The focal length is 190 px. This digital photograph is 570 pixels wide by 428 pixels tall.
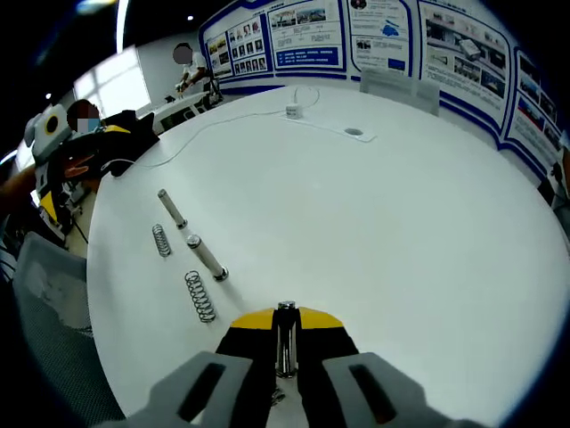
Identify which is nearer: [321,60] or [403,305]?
[403,305]

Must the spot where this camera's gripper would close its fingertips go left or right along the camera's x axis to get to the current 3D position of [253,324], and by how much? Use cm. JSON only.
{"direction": "left", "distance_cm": 2.1}

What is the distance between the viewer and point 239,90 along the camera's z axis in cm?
299.5

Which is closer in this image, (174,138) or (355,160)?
(355,160)

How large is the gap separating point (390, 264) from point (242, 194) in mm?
199

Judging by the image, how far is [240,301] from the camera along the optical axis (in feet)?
0.496

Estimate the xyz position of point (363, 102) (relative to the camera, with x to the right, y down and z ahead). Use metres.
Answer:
(0.286, -0.445, 0.570)

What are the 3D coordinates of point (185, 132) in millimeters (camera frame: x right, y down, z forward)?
(-349, -298, 518)

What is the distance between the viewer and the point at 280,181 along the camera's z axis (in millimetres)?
259

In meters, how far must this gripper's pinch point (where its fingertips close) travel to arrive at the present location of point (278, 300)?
0.028

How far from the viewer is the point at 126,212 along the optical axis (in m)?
0.262

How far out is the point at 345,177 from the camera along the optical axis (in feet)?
0.829

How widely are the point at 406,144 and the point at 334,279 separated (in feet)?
1.146

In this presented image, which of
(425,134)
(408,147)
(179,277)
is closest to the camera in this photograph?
(179,277)

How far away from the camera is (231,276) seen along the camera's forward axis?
0.552 ft

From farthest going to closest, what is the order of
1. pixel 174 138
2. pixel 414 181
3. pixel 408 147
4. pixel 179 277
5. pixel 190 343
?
pixel 174 138, pixel 408 147, pixel 414 181, pixel 179 277, pixel 190 343

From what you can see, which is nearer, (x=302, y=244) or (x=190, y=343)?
(x=190, y=343)

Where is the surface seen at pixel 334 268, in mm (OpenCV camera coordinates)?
(42, 44, 165)

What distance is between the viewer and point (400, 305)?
13.1cm

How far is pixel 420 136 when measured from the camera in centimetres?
35.9

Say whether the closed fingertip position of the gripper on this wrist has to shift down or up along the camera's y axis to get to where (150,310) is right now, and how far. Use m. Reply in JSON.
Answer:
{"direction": "down", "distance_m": 0.034}

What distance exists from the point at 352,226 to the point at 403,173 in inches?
5.96

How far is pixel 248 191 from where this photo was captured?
252mm

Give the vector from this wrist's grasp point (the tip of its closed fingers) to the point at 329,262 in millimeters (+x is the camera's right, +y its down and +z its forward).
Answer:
(34, -22, 44)

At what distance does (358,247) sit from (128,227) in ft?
1.132

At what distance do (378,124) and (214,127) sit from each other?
0.469 meters

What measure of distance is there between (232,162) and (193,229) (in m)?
0.151
